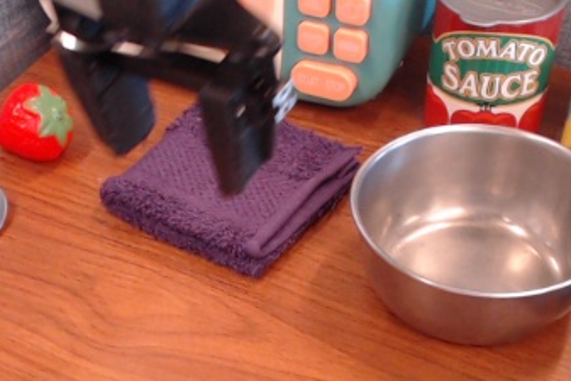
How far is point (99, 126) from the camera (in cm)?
39.2
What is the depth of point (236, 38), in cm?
32.7
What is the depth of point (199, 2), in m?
0.343
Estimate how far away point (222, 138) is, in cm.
34.9
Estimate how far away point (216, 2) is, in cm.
34.1
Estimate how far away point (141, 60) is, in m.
0.361
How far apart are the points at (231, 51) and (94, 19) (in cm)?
5.6
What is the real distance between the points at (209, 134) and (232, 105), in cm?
1.9
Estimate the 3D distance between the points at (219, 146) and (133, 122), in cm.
6.1
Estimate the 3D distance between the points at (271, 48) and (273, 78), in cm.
1.4
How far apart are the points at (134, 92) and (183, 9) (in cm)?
6.3
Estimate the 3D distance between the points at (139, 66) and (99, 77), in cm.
1.9
